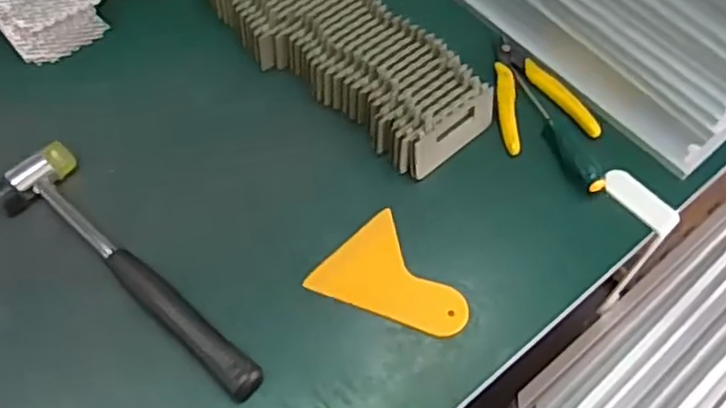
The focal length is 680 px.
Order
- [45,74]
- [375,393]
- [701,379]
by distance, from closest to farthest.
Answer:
[375,393], [45,74], [701,379]

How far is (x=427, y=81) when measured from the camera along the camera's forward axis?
0.518 m

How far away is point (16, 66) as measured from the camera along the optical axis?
1.848 ft

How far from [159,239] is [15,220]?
0.105 meters

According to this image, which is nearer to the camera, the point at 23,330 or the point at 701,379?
the point at 23,330

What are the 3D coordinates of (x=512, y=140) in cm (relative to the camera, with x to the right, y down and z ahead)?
(11.9, -5.1, 54.3)

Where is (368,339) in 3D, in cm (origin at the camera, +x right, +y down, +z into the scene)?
(0.4, 9.2, 46.5)

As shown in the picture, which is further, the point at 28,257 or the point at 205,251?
the point at 205,251

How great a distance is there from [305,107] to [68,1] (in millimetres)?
206

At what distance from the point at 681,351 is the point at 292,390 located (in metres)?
0.390

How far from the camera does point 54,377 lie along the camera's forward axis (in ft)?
1.441

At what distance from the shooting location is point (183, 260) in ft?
1.822

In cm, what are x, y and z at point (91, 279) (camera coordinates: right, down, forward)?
(-18.9, 5.3, 47.4)

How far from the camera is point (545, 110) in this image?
559 mm

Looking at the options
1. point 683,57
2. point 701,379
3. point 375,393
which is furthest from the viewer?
point 701,379

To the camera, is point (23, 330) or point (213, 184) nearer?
point (23, 330)

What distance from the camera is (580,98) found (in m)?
0.564

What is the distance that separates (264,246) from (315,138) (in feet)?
0.338

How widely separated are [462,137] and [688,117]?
169 mm

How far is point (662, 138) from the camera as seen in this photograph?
550 mm

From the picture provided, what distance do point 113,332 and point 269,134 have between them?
21.4cm

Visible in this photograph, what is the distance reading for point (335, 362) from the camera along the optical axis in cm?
45.6

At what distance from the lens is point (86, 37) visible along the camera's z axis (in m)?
0.581
